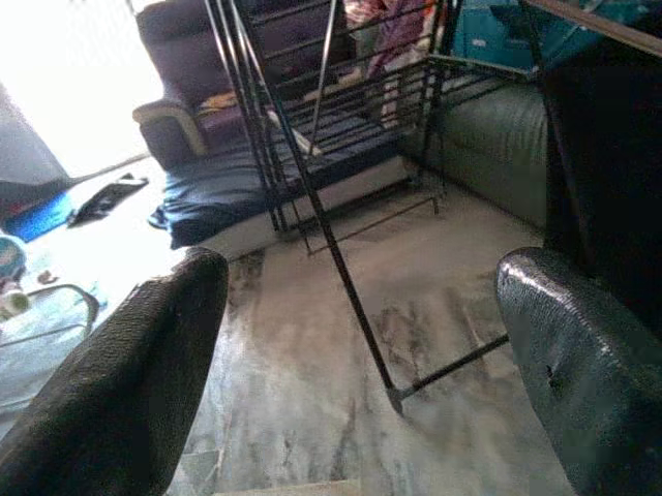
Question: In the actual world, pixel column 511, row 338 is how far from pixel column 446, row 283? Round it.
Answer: That's roughly 109 cm.

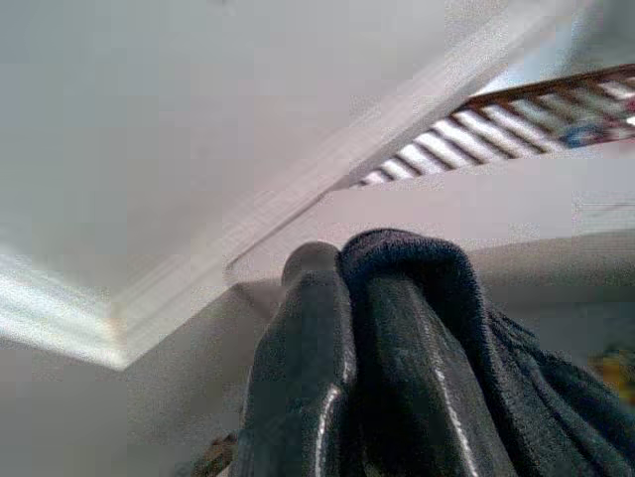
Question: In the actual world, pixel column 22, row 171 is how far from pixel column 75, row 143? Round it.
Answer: That's roughly 12 cm.

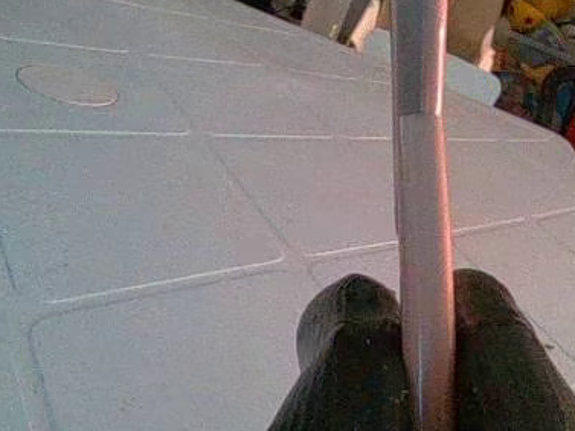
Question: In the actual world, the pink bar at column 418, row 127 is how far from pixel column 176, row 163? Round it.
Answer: That's roughly 21 cm.

